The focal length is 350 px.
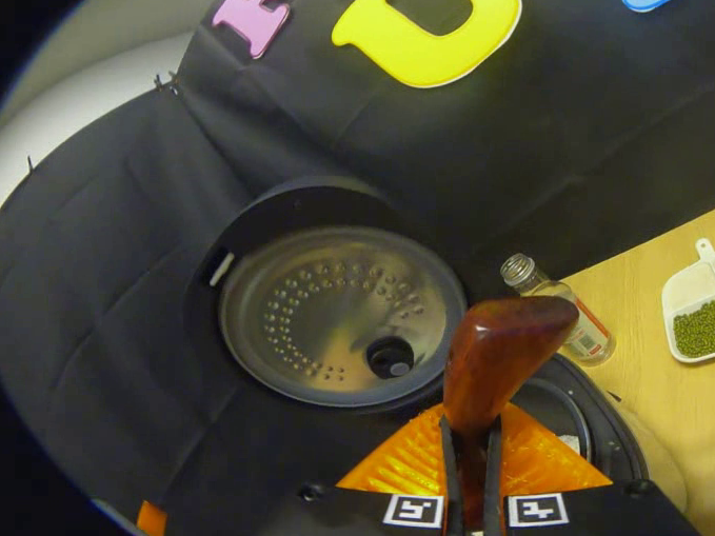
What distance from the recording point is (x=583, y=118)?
1.423 feet

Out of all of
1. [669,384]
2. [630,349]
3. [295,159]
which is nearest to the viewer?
[669,384]

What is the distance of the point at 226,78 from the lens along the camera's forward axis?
0.924m

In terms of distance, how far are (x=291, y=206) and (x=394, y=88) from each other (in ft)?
1.840

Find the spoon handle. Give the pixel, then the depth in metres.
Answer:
(496, 357), 0.073 metres

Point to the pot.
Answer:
(607,420)

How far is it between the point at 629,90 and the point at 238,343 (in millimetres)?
694

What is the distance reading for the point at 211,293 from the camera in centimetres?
25.4

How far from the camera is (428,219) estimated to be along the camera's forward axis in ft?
2.515

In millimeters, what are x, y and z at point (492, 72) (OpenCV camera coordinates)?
(210, -407, 474)

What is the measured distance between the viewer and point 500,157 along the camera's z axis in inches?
22.60

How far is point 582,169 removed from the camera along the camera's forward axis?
49.1cm

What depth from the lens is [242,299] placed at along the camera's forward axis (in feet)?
0.891

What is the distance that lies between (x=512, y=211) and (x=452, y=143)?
0.204 metres

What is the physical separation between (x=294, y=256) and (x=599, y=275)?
553 mm

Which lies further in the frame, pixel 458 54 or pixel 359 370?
pixel 458 54

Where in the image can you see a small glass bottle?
(588, 336)

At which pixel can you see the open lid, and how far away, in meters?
(338,315), 0.305 meters

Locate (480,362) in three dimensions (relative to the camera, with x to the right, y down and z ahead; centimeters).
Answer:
(2.9, 2.7, 7.6)

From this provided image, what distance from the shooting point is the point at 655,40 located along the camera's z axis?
253mm

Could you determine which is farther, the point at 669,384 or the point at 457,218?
the point at 457,218
